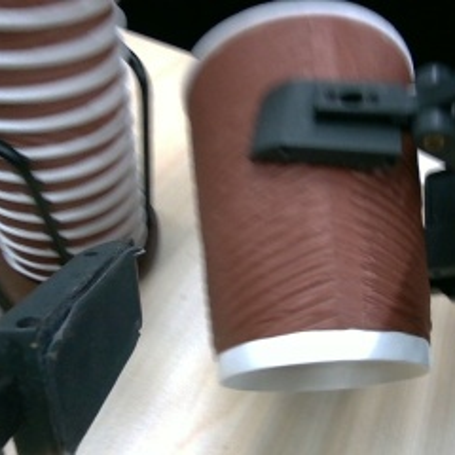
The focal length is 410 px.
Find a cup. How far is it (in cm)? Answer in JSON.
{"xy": [313, 239], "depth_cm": 11.2}
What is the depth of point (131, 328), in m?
0.095
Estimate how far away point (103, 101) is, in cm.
18.7
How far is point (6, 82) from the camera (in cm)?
15.6
